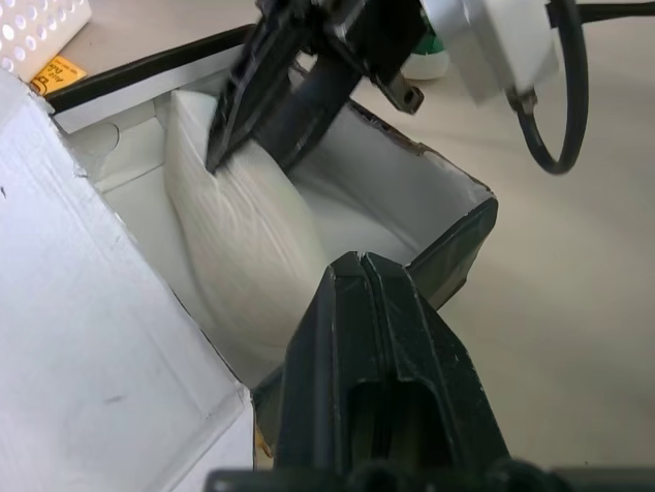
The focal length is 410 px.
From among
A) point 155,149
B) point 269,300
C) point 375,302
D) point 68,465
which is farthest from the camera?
point 155,149

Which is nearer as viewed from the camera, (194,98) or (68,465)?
(68,465)

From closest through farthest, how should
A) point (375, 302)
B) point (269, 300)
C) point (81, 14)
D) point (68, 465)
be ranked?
1. point (375, 302)
2. point (68, 465)
3. point (269, 300)
4. point (81, 14)

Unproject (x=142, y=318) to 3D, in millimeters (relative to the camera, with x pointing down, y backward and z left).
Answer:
(20, -112, 51)

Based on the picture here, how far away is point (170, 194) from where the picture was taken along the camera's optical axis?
0.617 feet

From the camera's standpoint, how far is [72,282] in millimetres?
114

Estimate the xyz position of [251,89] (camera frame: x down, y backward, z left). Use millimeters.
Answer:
(-59, -152, 28)

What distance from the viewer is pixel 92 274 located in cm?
11.6

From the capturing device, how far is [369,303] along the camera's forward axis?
70 millimetres

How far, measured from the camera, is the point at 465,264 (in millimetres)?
177

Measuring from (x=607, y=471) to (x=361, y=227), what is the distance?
6.33 inches

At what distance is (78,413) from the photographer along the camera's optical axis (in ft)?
0.340

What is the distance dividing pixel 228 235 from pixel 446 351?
105 millimetres

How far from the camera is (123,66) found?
0.540 ft

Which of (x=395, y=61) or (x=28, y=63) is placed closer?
(x=395, y=61)

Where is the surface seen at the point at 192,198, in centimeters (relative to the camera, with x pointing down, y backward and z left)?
(-1.9, -16.7, 5.5)

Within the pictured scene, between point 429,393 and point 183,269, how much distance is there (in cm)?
14.3

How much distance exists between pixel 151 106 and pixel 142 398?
0.443 feet

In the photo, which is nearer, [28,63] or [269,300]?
[269,300]

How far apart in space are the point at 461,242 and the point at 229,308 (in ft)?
0.297

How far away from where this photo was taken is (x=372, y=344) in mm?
63

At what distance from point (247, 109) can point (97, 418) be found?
0.373ft

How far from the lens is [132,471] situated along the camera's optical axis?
0.099 meters
